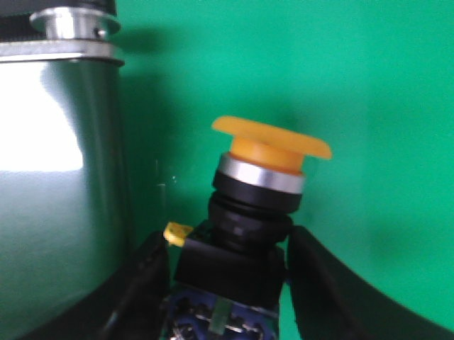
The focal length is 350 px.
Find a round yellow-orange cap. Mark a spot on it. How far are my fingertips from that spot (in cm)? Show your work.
Where the fingertips would meet: at (233, 257), depth ~ 11.7 cm
Round yellow-orange cap: at (273, 148), depth ~ 10.8 cm
Ahead = object depth - fingertip depth = 10.8 - 11.7 = -0.9 cm
Right of the fingertips ~ 1.2 cm
Down from the fingertips ~ -3.6 cm
Total distance = sqrt(ahead**2 + right**2 + down**2) = sqrt((-0.9)**2 + 1.2**2 + (-3.6)**2) = 3.9 cm
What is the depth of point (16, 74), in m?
0.105
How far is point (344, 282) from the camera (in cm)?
8.2
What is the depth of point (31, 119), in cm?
10.8
